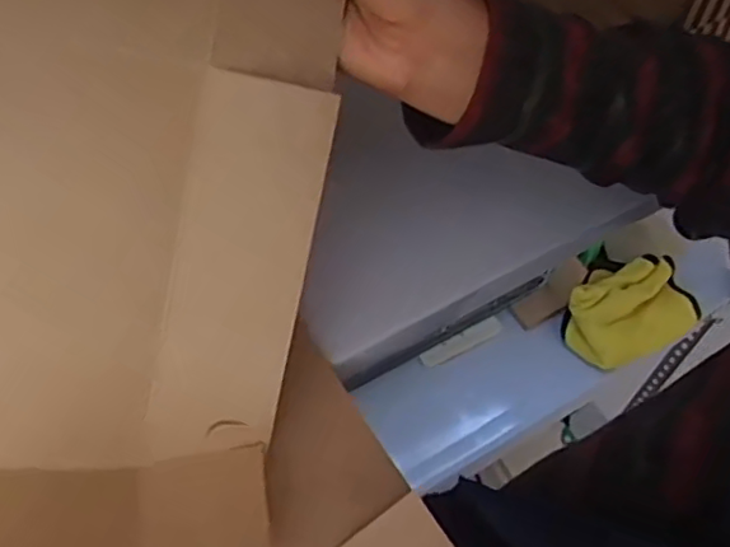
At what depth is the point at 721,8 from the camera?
44.5 centimetres

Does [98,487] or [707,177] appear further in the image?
[707,177]

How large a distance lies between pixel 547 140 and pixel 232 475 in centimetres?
22.0

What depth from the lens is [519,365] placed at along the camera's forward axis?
36.14 inches

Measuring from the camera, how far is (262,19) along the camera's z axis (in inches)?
11.80

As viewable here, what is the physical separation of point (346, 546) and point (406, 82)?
0.212 metres

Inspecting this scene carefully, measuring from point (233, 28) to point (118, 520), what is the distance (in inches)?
8.46

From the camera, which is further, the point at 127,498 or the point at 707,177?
the point at 707,177

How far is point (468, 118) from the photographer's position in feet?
1.094

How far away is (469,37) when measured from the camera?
0.302 metres

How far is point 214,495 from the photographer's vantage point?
0.329 m

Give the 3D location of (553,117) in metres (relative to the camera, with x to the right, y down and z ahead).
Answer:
(0.089, -0.073, 0.342)

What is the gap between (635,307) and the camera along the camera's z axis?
0.828 meters

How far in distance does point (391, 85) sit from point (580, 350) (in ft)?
1.919

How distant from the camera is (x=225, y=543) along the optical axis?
323 mm

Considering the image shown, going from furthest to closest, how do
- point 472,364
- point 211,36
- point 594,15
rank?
point 472,364
point 594,15
point 211,36

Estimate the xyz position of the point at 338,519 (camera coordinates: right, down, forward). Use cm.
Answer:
(-1.2, 11.7, 34.4)

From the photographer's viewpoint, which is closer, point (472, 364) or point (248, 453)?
point (248, 453)

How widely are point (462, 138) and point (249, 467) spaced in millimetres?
185

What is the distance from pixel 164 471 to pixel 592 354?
1.955ft

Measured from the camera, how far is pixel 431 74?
0.312 metres

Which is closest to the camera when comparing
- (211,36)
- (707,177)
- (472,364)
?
(211,36)

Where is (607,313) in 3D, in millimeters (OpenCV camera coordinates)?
(273, 45, 818)
